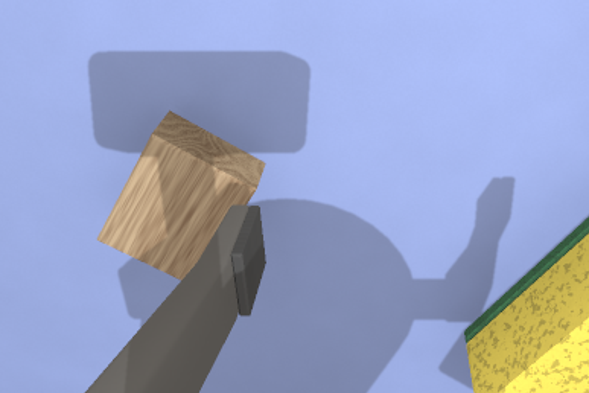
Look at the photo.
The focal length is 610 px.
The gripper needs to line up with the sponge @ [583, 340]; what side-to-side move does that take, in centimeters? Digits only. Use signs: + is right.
5.1
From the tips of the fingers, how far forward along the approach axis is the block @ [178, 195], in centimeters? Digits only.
4.4
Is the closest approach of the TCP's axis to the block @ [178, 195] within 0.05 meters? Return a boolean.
false
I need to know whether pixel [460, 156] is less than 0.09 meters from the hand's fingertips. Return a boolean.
true
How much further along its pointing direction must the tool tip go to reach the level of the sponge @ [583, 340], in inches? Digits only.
1.0
